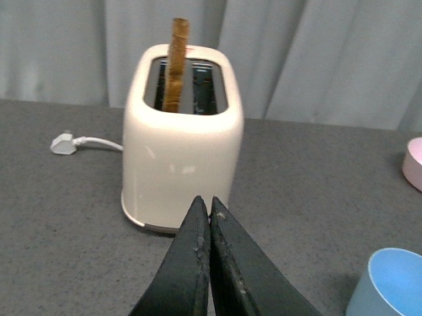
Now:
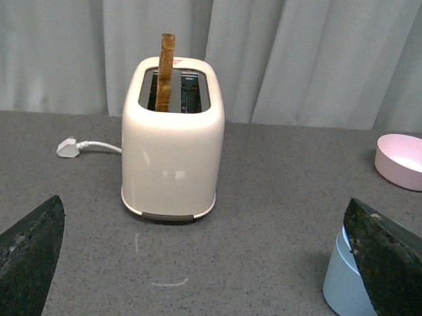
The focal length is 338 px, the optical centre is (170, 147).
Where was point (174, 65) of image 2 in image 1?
[186, 55]
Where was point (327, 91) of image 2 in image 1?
[351, 87]
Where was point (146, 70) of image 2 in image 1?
[153, 60]
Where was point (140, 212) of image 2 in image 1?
[142, 224]
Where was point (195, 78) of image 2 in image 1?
[209, 71]
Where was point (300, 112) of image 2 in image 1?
[319, 109]
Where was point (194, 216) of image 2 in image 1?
hidden
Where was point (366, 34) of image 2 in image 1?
[401, 23]
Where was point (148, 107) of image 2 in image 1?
[155, 104]
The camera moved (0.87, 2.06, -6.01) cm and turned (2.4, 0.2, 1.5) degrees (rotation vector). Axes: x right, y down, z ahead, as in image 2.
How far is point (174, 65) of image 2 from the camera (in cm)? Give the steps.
Match in image 1: (186, 55)
Lens distortion: small
Without the rotation = (186, 55) rotated by (-2.4, -0.2, -1.5) degrees = (182, 70)
Disparity in x = 182 - 174 = 8 px, too small to triangulate
Estimated depth ~ 51.8 cm
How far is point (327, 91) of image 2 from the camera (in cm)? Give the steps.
Match in image 1: (351, 87)
Lens distortion: small
Without the rotation = (351, 87) rotated by (-2.4, -0.2, -1.5) degrees = (347, 97)
Disparity in x = 347 - 327 = 20 px
Pixels from centre = 347 - 170 = 177 px
Depth = (focal length * move right - pixels from centre * move ahead) / disparity = (338 * 0.87 - 177 * (-6.01)) / 20 = (294.06 - (-1063.77)) / 20 = 1357.83 / 20 = 67.9 cm
